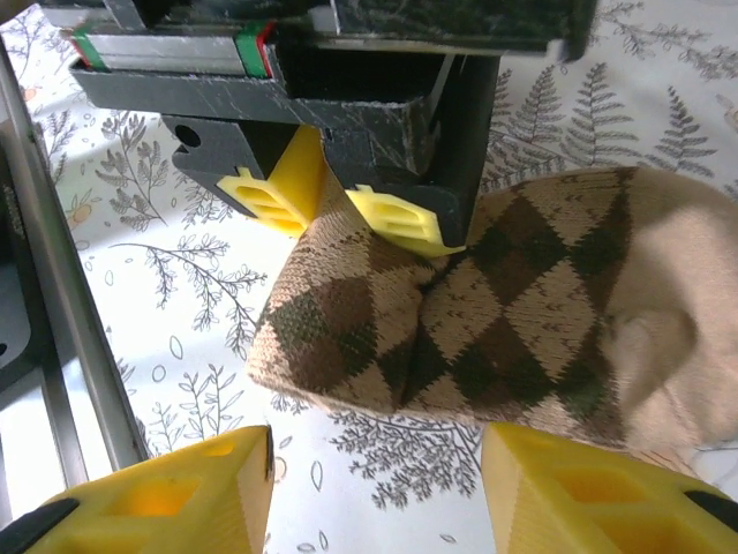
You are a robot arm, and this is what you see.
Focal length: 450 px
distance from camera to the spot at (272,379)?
108 mm.
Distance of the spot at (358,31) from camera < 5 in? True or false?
True.
